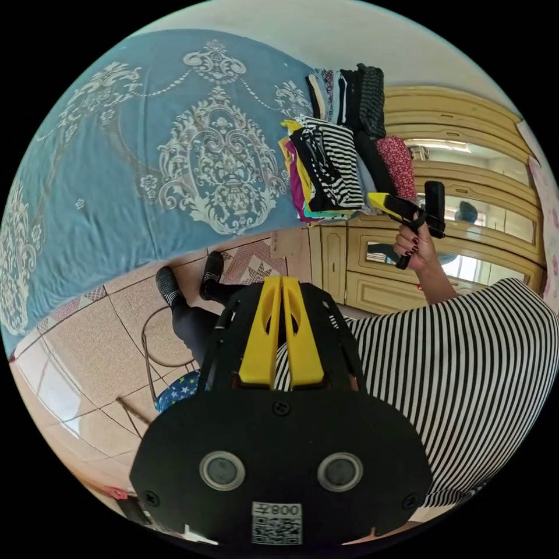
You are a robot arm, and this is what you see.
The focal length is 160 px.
Query: What's the z-distance of the spot at pixel 135,276 from the camera? A rough figure will do. Say it as you would aloud.
Result: Fifty-six centimetres.
Query: How much is the distance from the spot at pixel 304,279 to the spot at pixel 365,257? A rough figure will do. Say it as you would aloud.
Result: Sixty-one centimetres.
Query: Tell which is farther away: the spot at pixel 322,180 or the spot at pixel 172,228.
Result: The spot at pixel 322,180.
